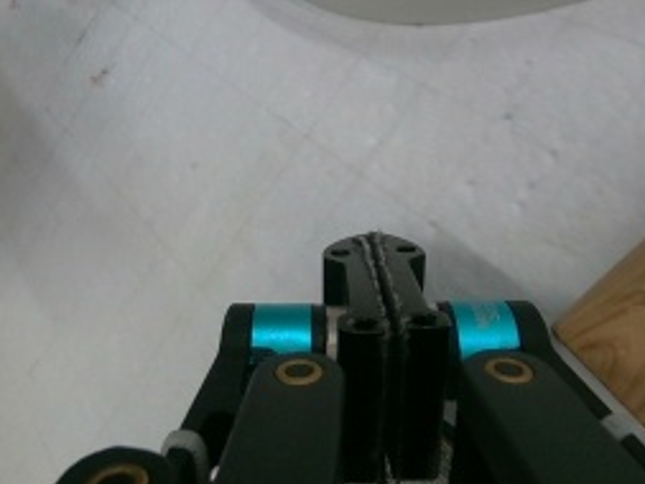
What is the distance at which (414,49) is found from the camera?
127 millimetres

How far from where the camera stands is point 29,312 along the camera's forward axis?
0.185 meters

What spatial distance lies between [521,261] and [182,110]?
11.1 cm

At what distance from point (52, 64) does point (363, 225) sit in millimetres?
166

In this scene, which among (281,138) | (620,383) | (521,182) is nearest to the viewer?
(620,383)

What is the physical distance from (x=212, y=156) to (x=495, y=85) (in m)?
0.078

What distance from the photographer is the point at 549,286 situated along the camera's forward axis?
0.323 feet

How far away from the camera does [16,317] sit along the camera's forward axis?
7.42 inches

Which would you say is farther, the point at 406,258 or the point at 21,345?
the point at 21,345

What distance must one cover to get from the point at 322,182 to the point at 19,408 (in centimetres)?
12.7

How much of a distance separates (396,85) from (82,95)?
0.129 metres

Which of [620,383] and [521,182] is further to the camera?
[521,182]

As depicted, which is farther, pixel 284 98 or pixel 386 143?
pixel 284 98

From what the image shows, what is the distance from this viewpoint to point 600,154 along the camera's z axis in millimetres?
100

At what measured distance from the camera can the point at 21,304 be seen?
188mm

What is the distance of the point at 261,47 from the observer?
15.5 centimetres

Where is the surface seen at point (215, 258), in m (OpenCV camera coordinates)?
(-0.028, 0.004, 0.144)

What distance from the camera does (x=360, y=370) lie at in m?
0.072

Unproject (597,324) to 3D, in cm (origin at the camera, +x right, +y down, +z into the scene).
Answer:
(4.1, 1.2, 8.3)

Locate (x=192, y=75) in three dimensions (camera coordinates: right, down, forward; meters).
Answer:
(-0.039, -0.051, 0.169)

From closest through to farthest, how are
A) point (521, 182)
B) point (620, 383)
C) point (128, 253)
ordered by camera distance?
point (620, 383), point (521, 182), point (128, 253)

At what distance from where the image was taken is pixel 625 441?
2.38 inches

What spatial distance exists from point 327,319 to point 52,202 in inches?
5.83
